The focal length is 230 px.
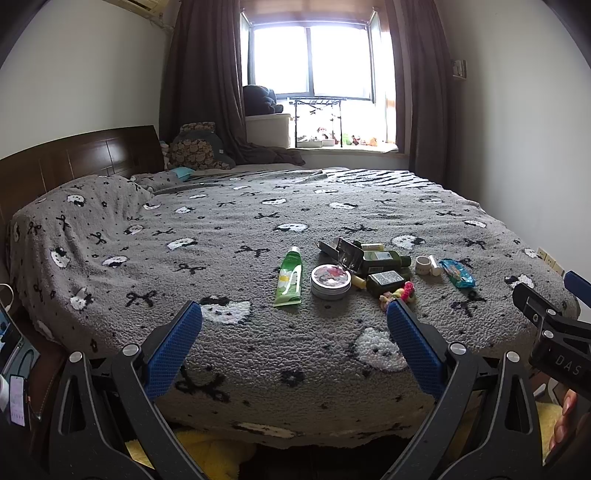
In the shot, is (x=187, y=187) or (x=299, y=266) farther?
(x=187, y=187)

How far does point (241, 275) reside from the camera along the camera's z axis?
1.410ft

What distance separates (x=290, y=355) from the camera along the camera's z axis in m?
0.267

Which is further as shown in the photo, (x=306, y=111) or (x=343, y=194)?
(x=306, y=111)

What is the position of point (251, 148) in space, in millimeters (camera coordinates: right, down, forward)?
(-367, -729, 1734)

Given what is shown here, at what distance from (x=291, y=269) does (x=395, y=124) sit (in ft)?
6.104

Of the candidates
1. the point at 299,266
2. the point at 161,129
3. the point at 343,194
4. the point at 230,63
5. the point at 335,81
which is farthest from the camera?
the point at 335,81

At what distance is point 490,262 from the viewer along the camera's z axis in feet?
1.302

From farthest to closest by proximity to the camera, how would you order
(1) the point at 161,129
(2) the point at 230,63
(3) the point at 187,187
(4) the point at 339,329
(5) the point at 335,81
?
1. (5) the point at 335,81
2. (1) the point at 161,129
3. (2) the point at 230,63
4. (3) the point at 187,187
5. (4) the point at 339,329

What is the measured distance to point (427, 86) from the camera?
1327 mm

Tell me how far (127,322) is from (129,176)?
136.4 cm

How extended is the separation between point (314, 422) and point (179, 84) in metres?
2.270

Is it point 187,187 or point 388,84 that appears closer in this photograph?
point 187,187

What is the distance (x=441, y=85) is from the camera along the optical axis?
1.276m

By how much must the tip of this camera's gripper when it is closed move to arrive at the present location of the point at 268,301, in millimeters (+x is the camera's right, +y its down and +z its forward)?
(-46, 69, 230)

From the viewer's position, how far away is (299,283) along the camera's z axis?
1.284 ft

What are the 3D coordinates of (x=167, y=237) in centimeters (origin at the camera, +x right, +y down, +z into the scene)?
(-39.1, -0.2, 60.9)

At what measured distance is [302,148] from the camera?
70.39 inches

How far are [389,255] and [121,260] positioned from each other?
662 mm

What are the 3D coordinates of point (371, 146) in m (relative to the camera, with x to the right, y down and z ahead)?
(0.781, -0.963, 2.161)

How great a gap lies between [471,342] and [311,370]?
24.3 cm

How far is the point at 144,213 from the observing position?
811 mm

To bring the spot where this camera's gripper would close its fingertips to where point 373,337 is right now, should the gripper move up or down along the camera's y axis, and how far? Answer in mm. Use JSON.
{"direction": "down", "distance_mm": 100}

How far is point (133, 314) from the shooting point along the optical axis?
313mm

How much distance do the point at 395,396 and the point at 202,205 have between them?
86.8cm

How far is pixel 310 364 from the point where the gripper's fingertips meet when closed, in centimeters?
17.8

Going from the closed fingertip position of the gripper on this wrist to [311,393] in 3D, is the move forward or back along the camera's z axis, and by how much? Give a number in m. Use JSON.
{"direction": "forward", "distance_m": 0.104}
